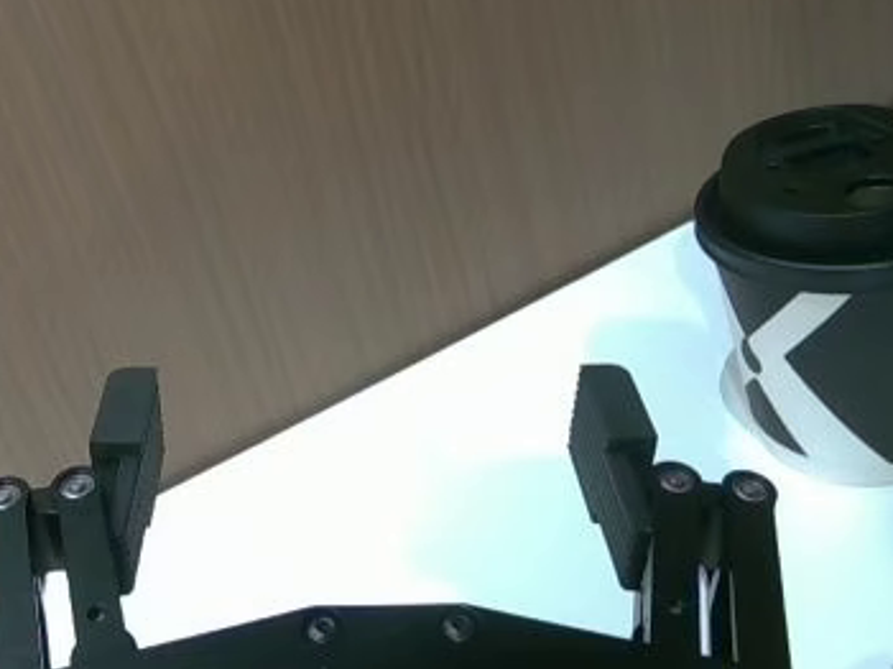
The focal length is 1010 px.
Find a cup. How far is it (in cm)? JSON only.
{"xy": [863, 356], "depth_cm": 30.1}
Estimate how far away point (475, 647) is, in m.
0.119
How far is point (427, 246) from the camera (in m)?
0.452
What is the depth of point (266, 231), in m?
0.415
